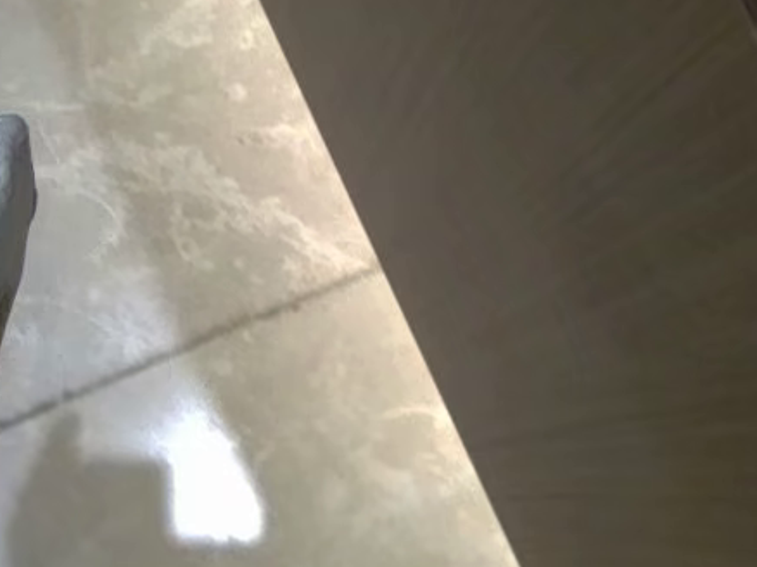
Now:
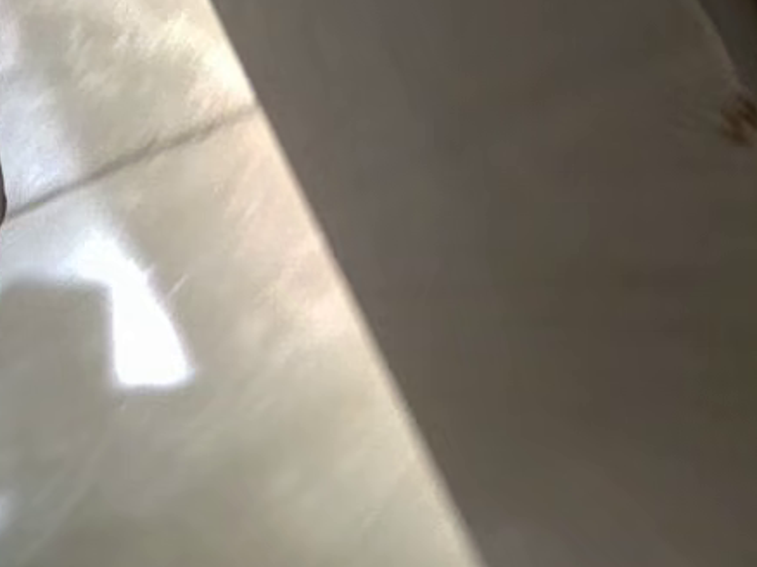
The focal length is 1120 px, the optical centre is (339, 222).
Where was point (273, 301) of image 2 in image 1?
[358, 467]
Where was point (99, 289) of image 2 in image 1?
[186, 454]
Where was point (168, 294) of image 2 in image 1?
[253, 461]
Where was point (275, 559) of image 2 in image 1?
out of view
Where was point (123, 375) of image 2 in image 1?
[208, 540]
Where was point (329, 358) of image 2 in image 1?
[413, 524]
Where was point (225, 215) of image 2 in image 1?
[310, 385]
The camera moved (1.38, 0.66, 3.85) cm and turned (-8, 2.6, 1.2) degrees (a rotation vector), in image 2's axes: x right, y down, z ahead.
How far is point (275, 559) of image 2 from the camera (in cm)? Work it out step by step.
Same point in image 1: out of view, so can't triangulate
Estimated depth ≈ 48.4 cm
